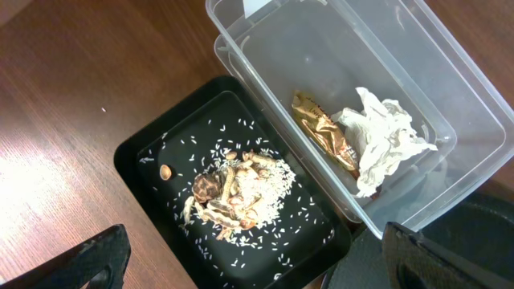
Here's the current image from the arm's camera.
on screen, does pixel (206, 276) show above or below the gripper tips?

Below.

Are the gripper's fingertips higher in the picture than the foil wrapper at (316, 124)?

No.

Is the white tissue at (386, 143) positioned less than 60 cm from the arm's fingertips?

Yes.

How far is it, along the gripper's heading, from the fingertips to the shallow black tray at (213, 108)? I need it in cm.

Approx. 27.6 cm.

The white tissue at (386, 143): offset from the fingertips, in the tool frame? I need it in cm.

Right 15.5 cm, down 6.3 cm, forward 21.1 cm.

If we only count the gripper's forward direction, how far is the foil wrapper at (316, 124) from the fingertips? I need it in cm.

Approx. 24.0 cm.

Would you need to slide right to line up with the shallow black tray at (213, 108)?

No.

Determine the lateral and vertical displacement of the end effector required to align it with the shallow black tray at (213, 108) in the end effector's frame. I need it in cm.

Left 6.2 cm, down 4.2 cm.

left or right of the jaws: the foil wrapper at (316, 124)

Right.

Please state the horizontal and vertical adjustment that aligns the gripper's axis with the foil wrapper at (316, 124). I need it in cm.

Right 7.5 cm, down 5.1 cm.

